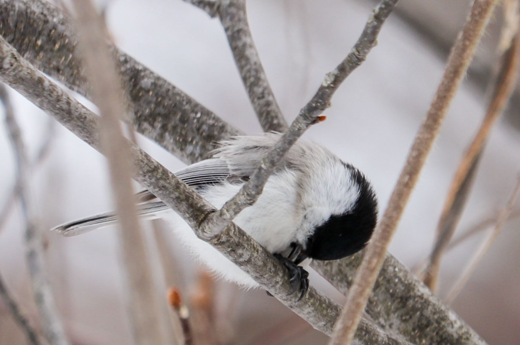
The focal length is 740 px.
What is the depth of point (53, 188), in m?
0.29
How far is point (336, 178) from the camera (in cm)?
25.9
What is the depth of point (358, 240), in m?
0.25
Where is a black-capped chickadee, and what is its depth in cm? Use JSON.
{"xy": [282, 210], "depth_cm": 25.2}
